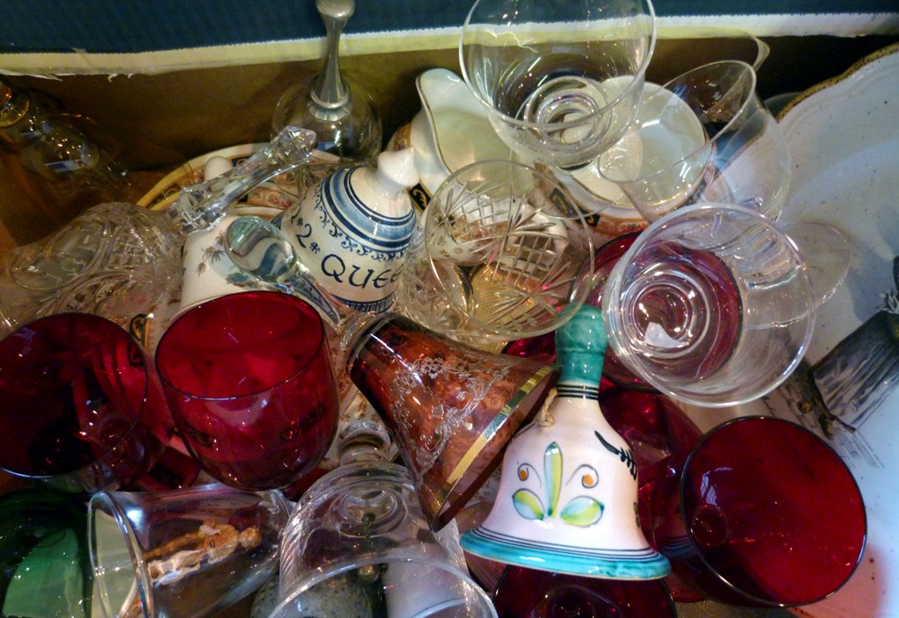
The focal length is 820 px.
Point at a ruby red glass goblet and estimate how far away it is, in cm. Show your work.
Location: (759, 515)
Edge pixels: (650, 498), (864, 532)
Size in pixels = sqrt((864 - 650)^2 + (532 - 498)^2) = 217 px
Actual size ≈ 9.3 cm
Depth = focal length * actual size / size in pixels = 820 * 9.3 / 217 = 35.1 cm
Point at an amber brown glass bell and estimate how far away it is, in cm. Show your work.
Location: (444, 406)
Edge pixels: (363, 319), (498, 463)
Size in pixels = sqrt((498 - 363)^2 + (463 - 319)^2) = 197 px
Actual size ≈ 7.6 cm
Depth = focal length * actual size / size in pixels = 820 * 7.6 / 197 = 31.6 cm
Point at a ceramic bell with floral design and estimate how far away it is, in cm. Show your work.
Location: (569, 480)
Edge pixels: (566, 572), (586, 305)
Size in pixels = sqrt((586 - 566)^2 + (572 - 305)^2) = 268 px
Actual size ≈ 9.7 cm
Depth = focal length * actual size / size in pixels = 820 * 9.7 / 268 = 29.7 cm
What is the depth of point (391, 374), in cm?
32.7
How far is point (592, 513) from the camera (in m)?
0.293
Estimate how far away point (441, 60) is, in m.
0.379
